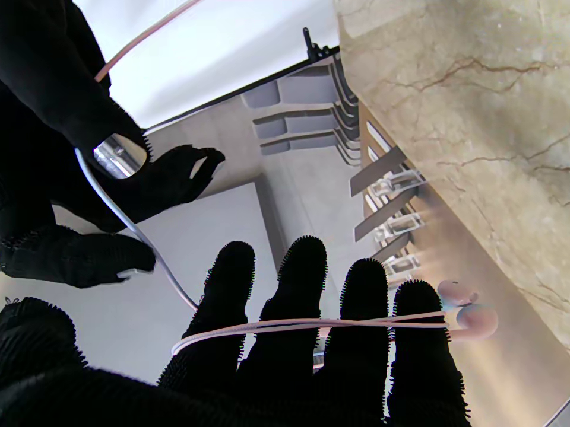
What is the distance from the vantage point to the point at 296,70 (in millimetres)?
897

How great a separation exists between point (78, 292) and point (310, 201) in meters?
0.54

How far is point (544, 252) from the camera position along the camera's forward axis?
35.6 centimetres

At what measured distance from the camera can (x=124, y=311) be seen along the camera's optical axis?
2.002 ft

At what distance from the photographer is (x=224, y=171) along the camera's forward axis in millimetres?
835

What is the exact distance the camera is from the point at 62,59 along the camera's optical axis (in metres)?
0.11

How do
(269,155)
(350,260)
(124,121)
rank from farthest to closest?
(269,155)
(350,260)
(124,121)

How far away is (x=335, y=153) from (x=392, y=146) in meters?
0.13

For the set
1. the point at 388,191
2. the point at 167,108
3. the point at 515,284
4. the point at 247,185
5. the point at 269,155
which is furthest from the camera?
the point at 167,108

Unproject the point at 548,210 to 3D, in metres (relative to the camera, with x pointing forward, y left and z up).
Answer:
(0.329, -0.254, 0.003)

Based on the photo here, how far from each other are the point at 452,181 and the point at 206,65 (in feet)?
4.24

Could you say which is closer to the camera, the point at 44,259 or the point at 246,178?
the point at 44,259

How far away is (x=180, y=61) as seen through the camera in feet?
4.67

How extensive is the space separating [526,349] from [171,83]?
1.55 metres

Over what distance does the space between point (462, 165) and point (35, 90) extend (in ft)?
1.56

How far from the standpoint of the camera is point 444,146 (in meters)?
0.48

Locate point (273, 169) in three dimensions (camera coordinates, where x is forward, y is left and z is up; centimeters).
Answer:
(79.3, 3.0, 10.5)

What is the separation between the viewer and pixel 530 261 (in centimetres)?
38.3

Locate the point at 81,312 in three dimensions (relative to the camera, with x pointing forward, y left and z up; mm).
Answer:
(634, 419, -203)

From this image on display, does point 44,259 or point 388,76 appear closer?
point 44,259

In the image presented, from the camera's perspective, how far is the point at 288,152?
83.4 centimetres

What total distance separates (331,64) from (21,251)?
88.6 centimetres

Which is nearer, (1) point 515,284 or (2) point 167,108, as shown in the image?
(1) point 515,284
